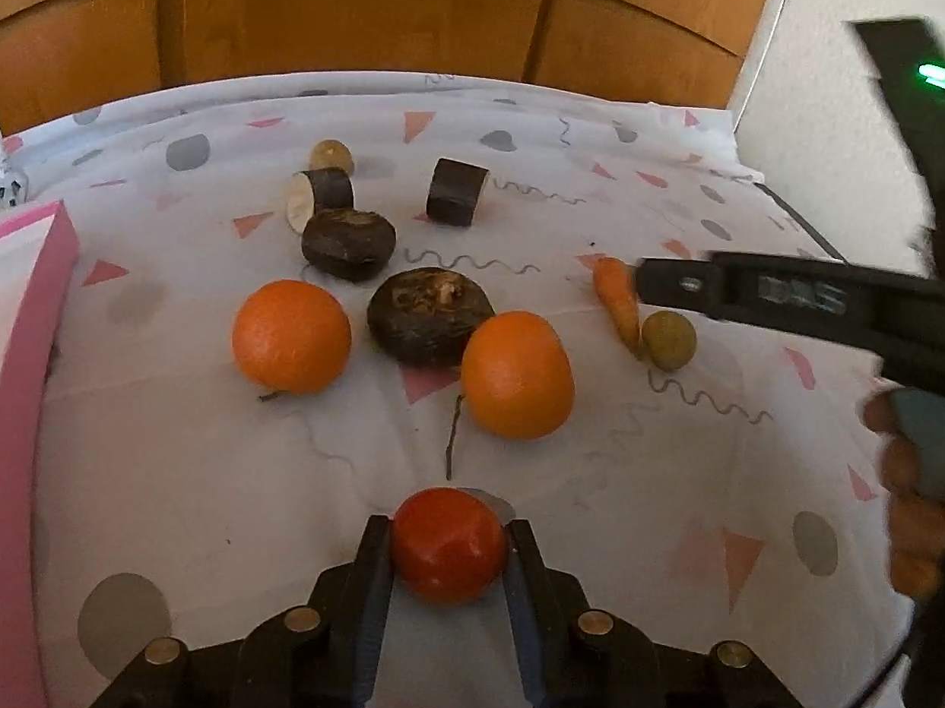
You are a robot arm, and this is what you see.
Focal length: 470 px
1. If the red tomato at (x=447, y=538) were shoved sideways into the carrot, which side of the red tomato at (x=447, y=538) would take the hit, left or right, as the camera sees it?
right
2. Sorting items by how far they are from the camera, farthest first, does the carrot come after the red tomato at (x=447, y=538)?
no
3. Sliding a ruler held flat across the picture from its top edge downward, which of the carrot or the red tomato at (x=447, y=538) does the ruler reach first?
the carrot
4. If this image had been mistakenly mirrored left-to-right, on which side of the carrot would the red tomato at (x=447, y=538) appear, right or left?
right
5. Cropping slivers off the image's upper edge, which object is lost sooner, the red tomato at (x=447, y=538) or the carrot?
the carrot
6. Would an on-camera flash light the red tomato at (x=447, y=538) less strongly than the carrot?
no
